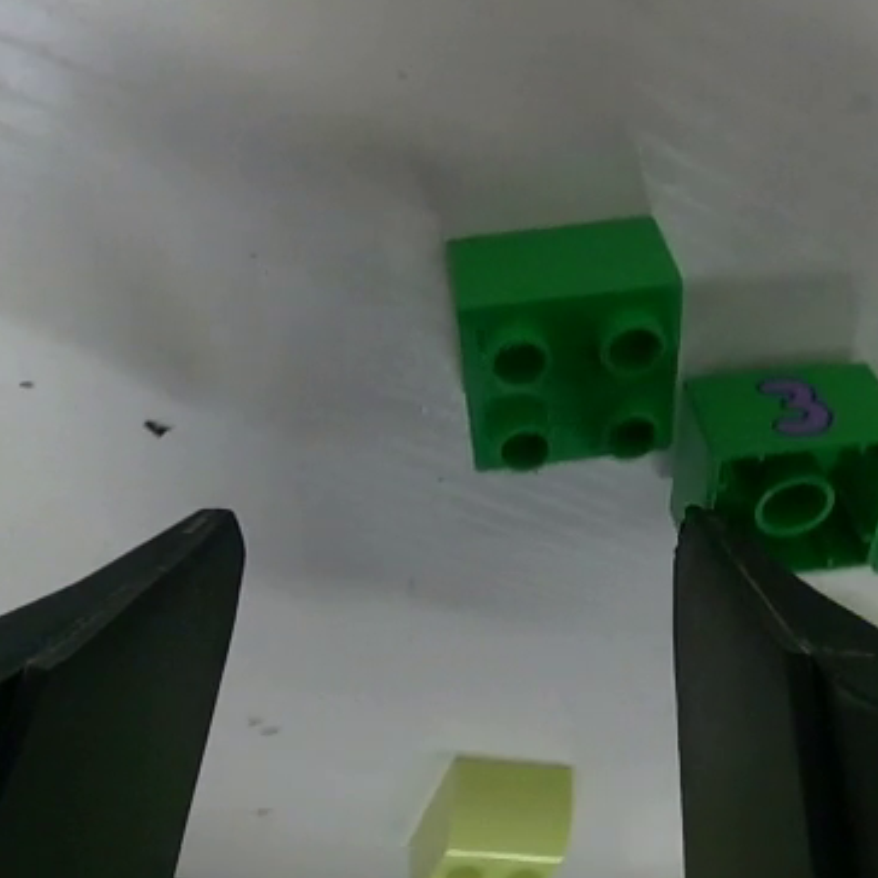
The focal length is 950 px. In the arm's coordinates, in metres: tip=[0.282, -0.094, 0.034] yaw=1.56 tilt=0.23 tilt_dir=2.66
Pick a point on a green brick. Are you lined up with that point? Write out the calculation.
Green brick: pixel (563, 338)
Going straight down, the gripper lands at: (413, 443)
Error right in the image ~ 0.021 m
Error up in the image ~ 0.034 m
Image right, in the arm's axes = (cos(yaw), sin(yaw)) = (cos(1.56), sin(1.56)) = (0.011, 1.000)
Image up, in the arm's axes = (-sin(yaw), cos(yaw)) = (-1.000, 0.011)
Move = error right * image right + error up * image up = 0.021 * (0.011, 1.000) + 0.034 * (-1.000, 0.011) = (-0.034, 0.021) m
Target = tip + move = (0.282, -0.094) + (-0.034, 0.021) = (0.248, -0.073) m
Distance to move = sqrt((-0.034)**2 + 0.021**2) = 0.040 m
Lined up (within 0.02 m)? 0.040 >= 0.02, so no
